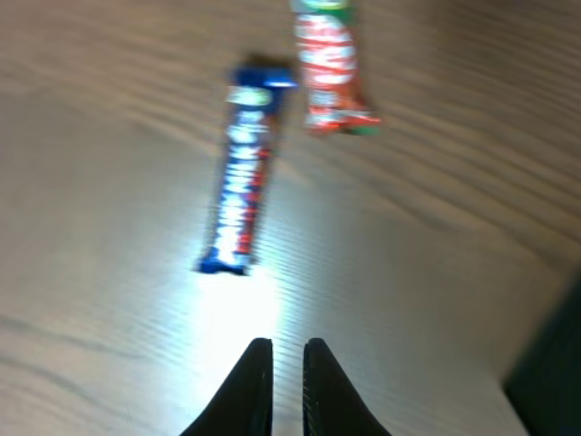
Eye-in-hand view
camera-to-blue-wrapped snack bar distance - 26.0 cm
the red-and-green wrapped bar depth value - 24.8 cm
